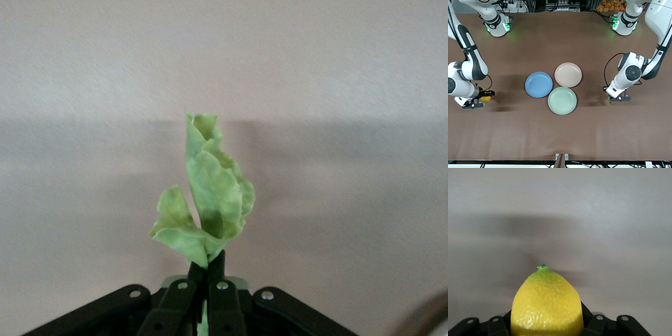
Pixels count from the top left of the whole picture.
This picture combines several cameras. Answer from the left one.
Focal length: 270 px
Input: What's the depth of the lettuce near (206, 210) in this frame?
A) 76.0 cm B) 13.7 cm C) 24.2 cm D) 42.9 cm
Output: B
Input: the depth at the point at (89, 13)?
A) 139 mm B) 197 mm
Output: B
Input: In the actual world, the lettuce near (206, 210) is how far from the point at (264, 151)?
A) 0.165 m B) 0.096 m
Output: B
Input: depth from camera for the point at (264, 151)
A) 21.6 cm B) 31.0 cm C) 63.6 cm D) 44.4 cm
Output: A
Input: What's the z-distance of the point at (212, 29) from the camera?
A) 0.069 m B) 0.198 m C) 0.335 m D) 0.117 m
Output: B
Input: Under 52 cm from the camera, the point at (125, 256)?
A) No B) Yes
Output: B
